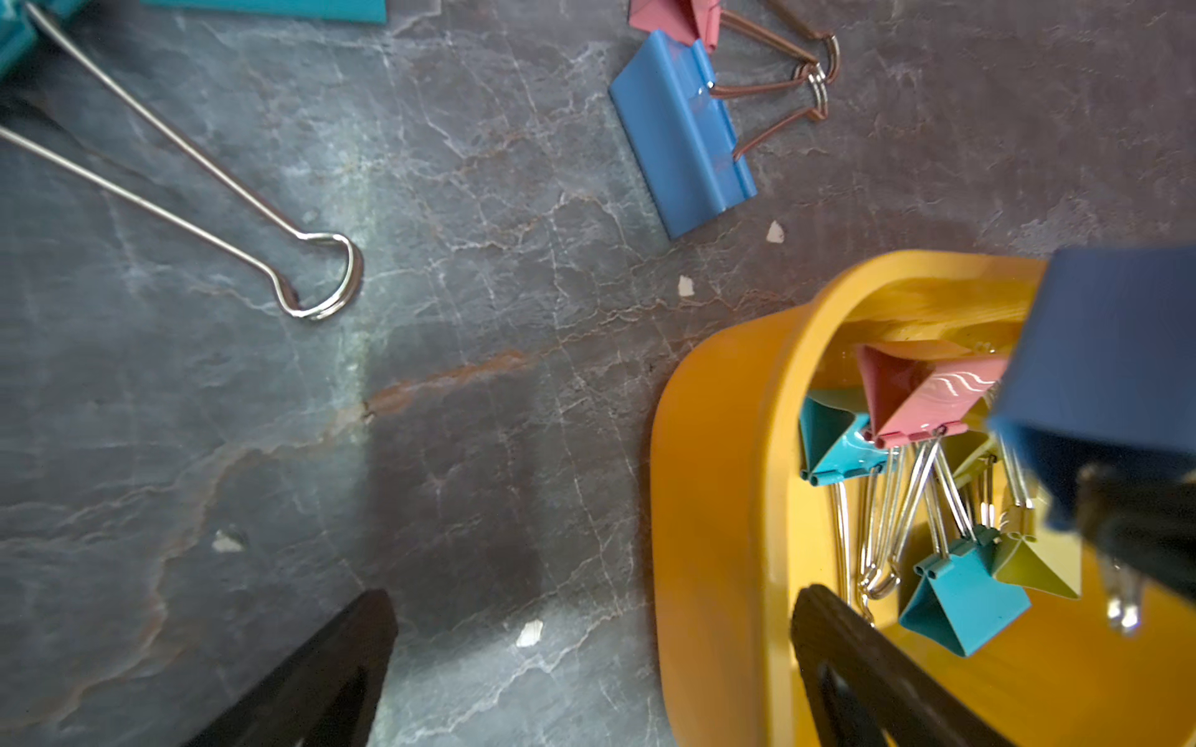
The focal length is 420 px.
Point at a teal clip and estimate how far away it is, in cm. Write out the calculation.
Position in the image: (841, 457)
Edge pixels: (842, 389), (844, 479)
Apparent size = √((844 - 842)² + (479 - 389)²) = 90 px
Physical size ≈ 3.2 cm
Depth = focal length · physical size / apparent size = 420 · 3.2 / 90 = 14.9 cm
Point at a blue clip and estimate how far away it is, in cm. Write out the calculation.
Position in the image: (679, 128)
Edge pixels: (632, 148), (726, 109)
Apparent size = √((726 - 632)² + (148 - 109)²) = 102 px
Physical size ≈ 3.4 cm
Depth = focal length · physical size / apparent size = 420 · 3.4 / 102 = 14.0 cm
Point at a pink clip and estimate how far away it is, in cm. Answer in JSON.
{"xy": [928, 380], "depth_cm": 13.3}
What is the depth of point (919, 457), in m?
0.178
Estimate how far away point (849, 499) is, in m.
0.173
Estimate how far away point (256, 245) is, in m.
0.100
